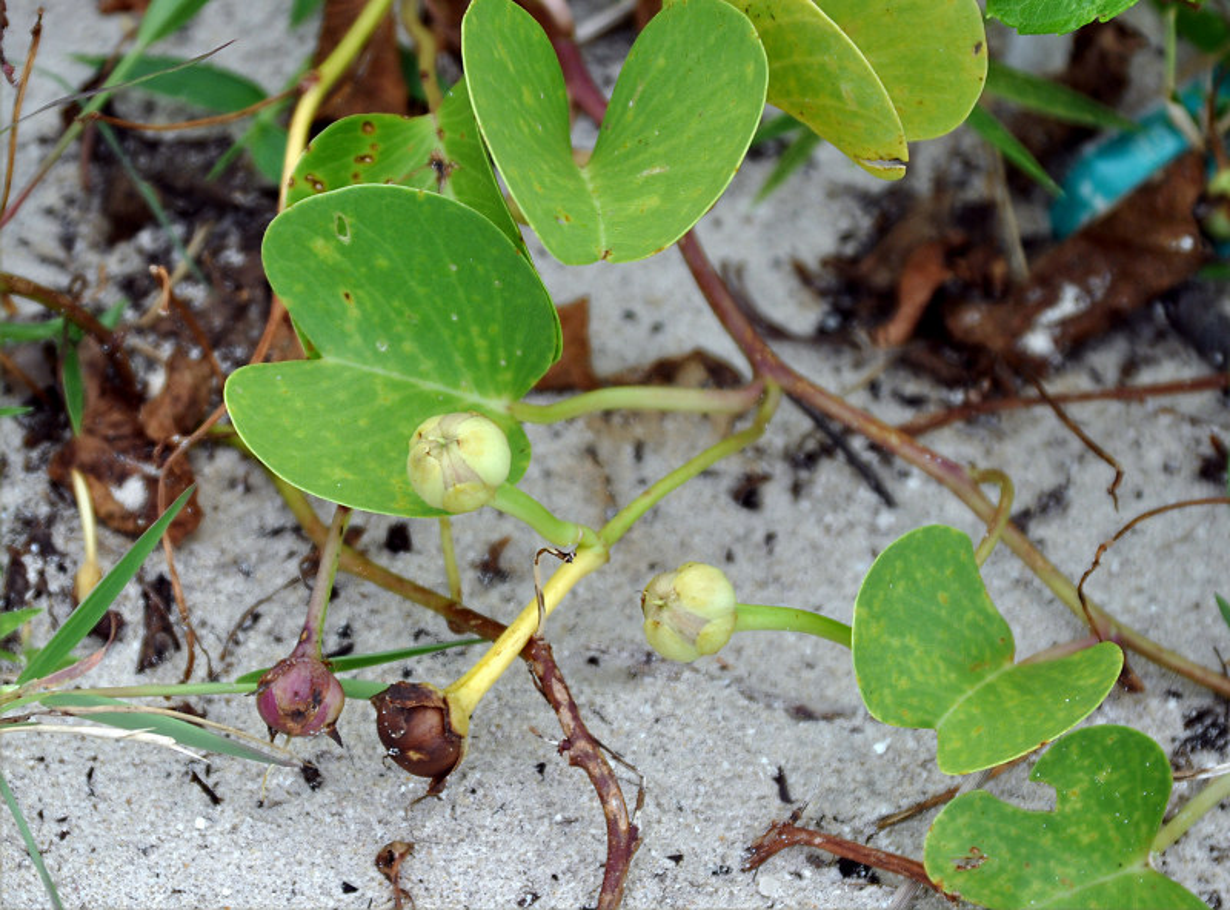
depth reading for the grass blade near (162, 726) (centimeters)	30
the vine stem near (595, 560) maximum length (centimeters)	8
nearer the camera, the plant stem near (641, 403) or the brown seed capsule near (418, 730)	brown seed capsule
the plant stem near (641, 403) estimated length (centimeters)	5
